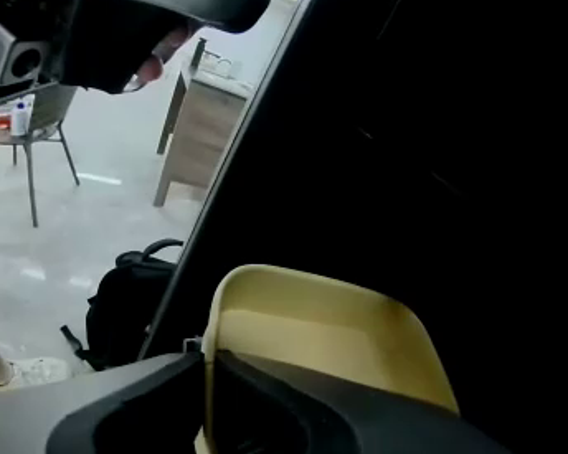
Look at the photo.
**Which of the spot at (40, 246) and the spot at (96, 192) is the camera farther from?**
the spot at (96, 192)

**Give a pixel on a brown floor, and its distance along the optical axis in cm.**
brown floor not visible

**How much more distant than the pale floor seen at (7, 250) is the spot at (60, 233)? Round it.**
23 centimeters

